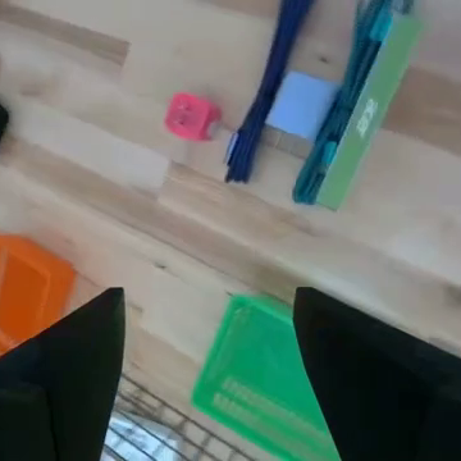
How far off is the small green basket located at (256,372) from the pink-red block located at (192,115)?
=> 23.8 centimetres
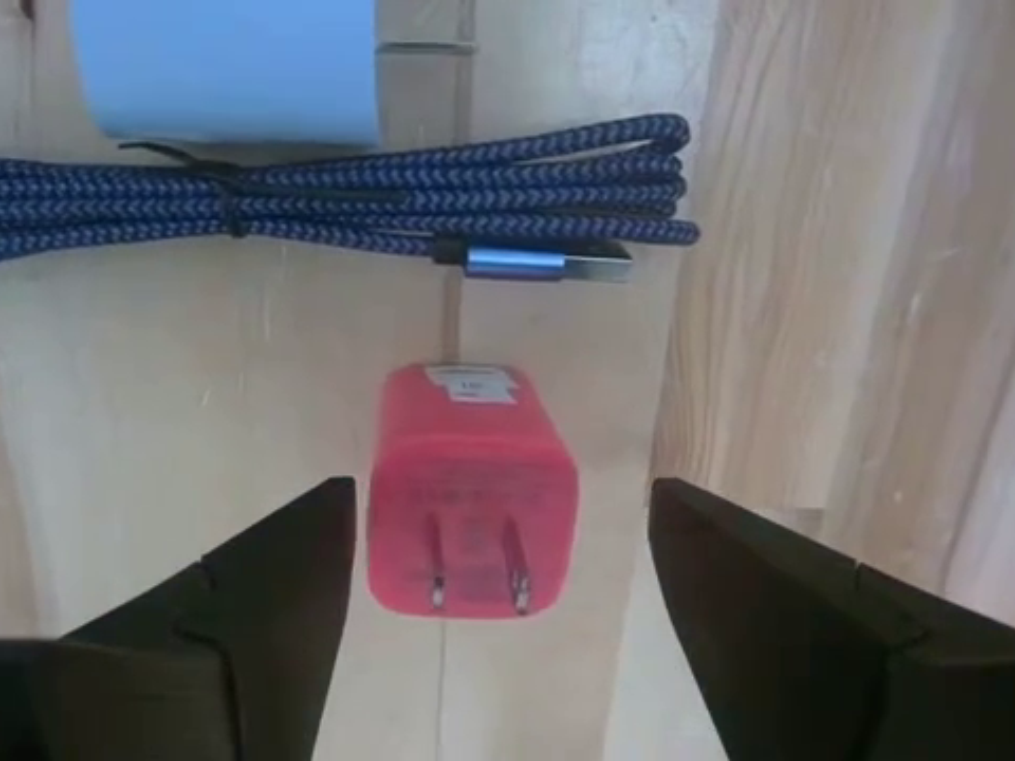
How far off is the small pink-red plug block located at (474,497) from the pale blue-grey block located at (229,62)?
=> 7.5 centimetres
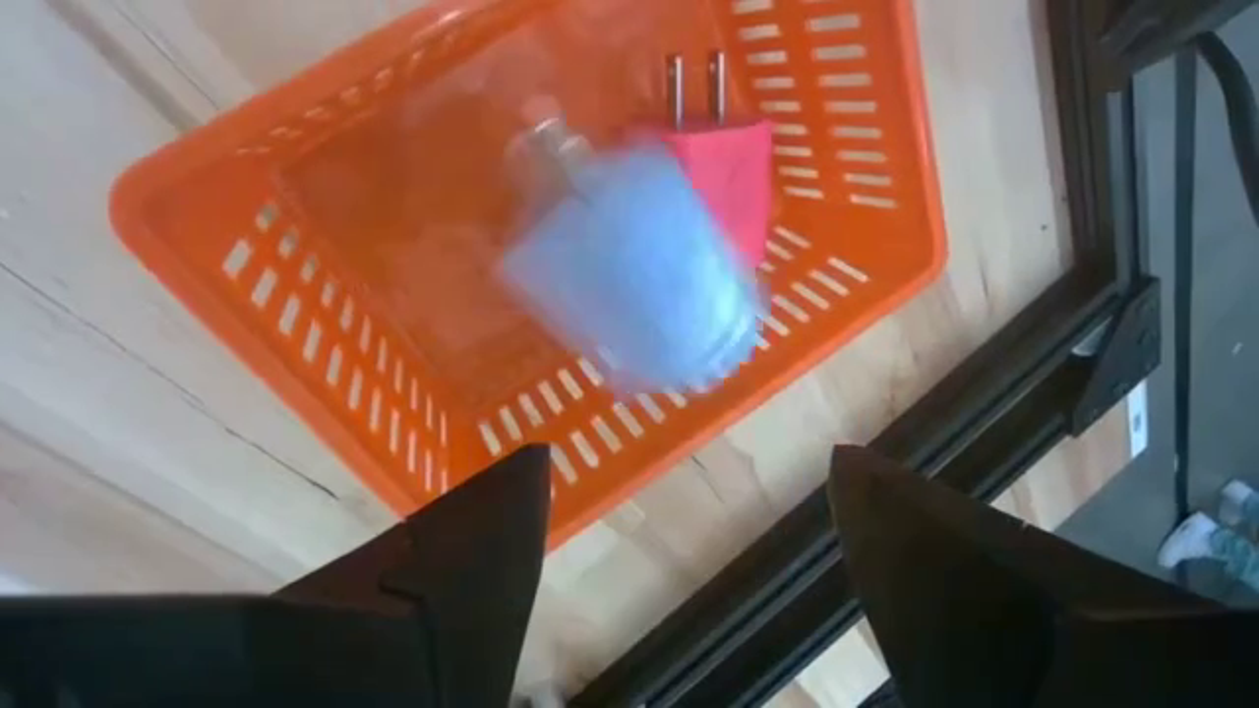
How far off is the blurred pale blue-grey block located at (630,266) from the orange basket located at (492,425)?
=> 6.8 centimetres
